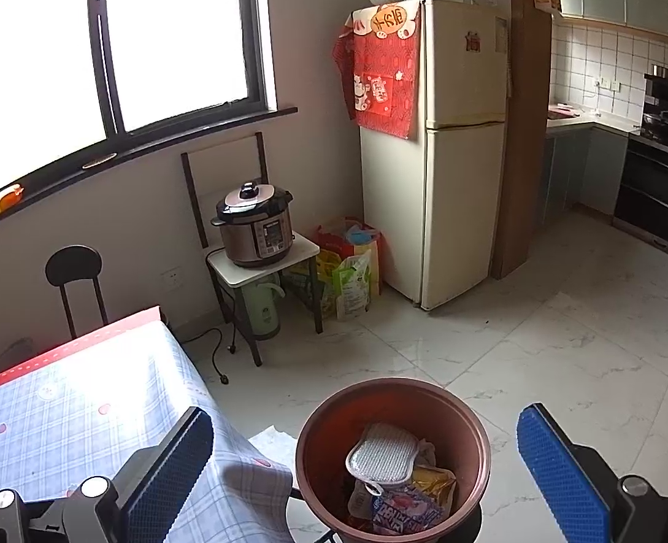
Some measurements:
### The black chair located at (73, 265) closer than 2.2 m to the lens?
Yes

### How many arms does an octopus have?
An octopus has eight arms.

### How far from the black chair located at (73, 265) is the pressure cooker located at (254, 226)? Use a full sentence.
From the pressure cooker located at (254, 226) to the black chair located at (73, 265) it is 0.64 m.

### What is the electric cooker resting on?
A white-seated chair

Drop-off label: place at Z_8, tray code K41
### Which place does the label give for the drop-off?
The label gives Z_8 as the drop-off place.

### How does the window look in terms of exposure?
The window is overexposed, so its panes look almost pure white.

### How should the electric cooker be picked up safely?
Make sure it is unplugged and cool, then lift it level by both side handles.

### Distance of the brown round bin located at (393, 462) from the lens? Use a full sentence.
From the lens, the brown round bin located at (393, 462) is about 0.47 m away.

